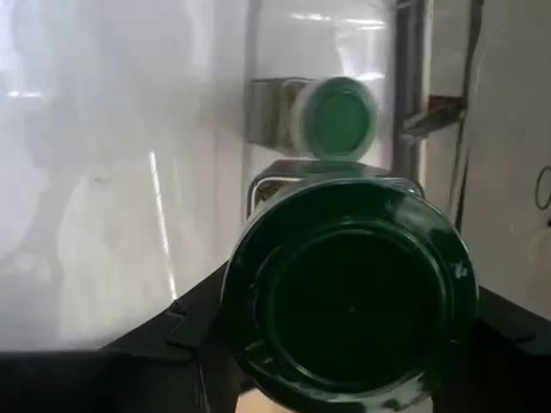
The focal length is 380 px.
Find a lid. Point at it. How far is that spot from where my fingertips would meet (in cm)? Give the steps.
Where the fingertips would meet: pixel (334, 274), depth ≈ 10.9 cm
Lid: pixel (338, 115), depth ≈ 19.4 cm
Forward = object depth - fingertip depth = 19.4 - 10.9 = 8.5 cm
Right of the fingertips ≈ 1.0 cm
Down from the fingertips ≈ -6.7 cm
Straight-line distance = √(forward² + right² + down²) = √(8.5² + 1.0² + (-6.7)²) = 10.9 cm
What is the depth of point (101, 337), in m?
0.286
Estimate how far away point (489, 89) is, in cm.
169.1
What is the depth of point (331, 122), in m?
0.194
